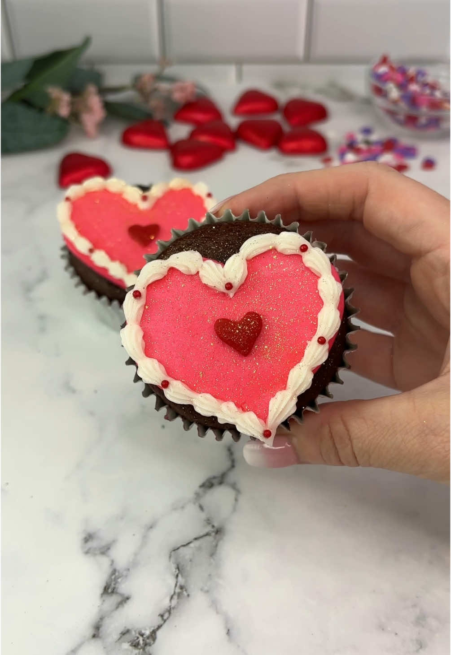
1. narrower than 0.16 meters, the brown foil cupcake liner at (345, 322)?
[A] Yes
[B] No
[A]
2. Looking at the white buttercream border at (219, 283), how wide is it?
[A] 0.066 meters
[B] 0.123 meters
[A]
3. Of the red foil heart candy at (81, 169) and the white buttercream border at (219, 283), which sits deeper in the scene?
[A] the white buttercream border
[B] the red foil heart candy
[B]
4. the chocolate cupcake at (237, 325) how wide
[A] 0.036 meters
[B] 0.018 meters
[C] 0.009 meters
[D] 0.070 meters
[D]
